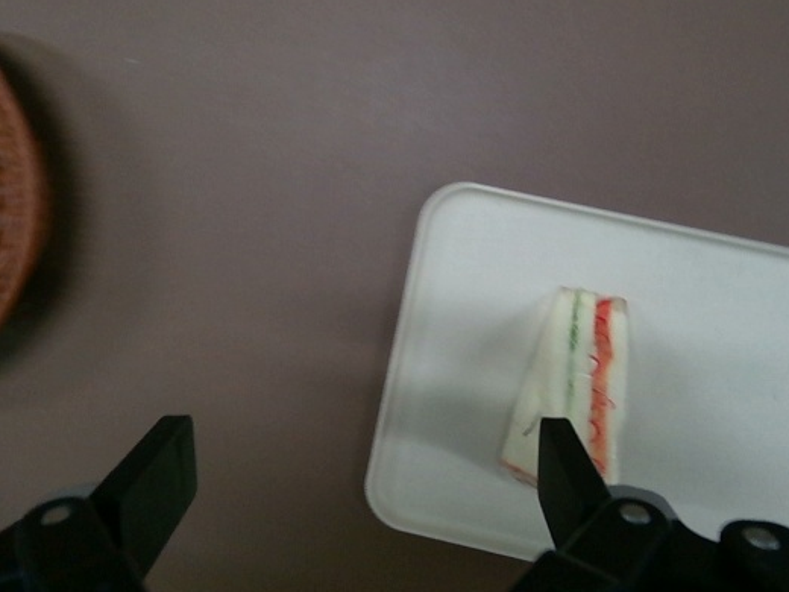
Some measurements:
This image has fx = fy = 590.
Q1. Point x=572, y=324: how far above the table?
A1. 20 mm

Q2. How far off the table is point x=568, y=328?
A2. 22 mm

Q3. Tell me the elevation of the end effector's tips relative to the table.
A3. 272 mm

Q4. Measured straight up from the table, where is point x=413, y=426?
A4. 0 mm

